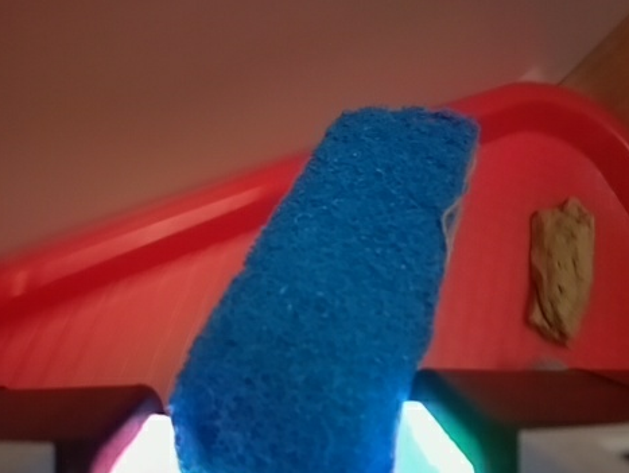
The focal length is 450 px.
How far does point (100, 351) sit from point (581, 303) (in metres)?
0.190

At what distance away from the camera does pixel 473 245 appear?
202 millimetres

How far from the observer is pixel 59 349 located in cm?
14.9

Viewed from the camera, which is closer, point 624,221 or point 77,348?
point 77,348

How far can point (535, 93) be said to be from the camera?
0.723ft

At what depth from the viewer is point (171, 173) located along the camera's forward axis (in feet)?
0.505

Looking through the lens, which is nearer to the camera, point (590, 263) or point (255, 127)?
point (255, 127)

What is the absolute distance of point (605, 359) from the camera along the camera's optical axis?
0.199 metres

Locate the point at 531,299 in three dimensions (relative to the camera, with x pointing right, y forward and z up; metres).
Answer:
(0.094, 0.197, -0.027)

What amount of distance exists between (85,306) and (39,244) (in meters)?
0.028

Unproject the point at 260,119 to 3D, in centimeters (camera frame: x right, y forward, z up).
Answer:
(-1.8, 15.3, 4.0)

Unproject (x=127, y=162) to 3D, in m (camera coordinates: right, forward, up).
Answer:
(-0.060, 0.139, 0.024)

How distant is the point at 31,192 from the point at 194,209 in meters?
0.057

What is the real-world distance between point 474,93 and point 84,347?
198mm

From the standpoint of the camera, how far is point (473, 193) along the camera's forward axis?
212mm

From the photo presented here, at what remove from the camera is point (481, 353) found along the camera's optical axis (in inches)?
7.30

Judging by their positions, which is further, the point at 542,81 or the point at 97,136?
the point at 542,81

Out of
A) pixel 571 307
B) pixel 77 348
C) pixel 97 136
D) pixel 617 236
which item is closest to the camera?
pixel 97 136

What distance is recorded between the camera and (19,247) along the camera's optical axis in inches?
5.72

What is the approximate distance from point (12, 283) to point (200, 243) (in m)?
0.069

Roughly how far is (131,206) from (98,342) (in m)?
0.051

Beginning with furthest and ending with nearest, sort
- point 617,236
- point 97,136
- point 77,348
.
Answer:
point 617,236
point 77,348
point 97,136

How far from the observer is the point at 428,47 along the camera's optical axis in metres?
0.164
